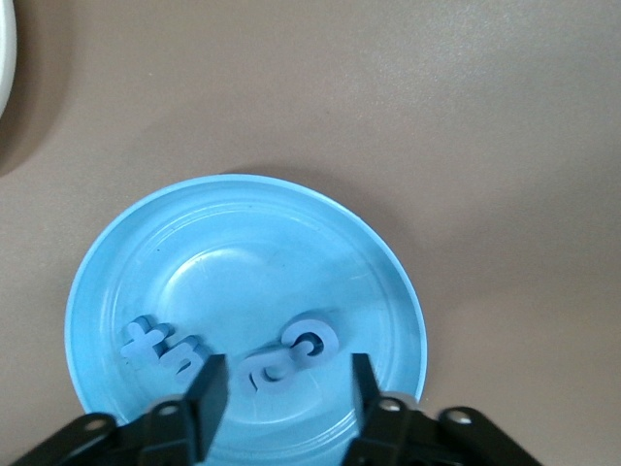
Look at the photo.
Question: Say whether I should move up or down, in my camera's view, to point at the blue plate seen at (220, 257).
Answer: Shift up, then it points at the blue plate seen at (220, 257).

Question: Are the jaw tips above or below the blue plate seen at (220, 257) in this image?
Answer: In the image, the jaw tips are below the blue plate seen at (220, 257).

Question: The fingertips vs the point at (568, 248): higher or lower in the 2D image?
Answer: In the 2D image, the fingertips appear lower than the point at (568, 248).

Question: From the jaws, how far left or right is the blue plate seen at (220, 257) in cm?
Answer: Probably 4.1 centimetres left.

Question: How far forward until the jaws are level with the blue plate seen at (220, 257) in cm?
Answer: The blue plate seen at (220, 257) is 5.5 centimetres ahead.

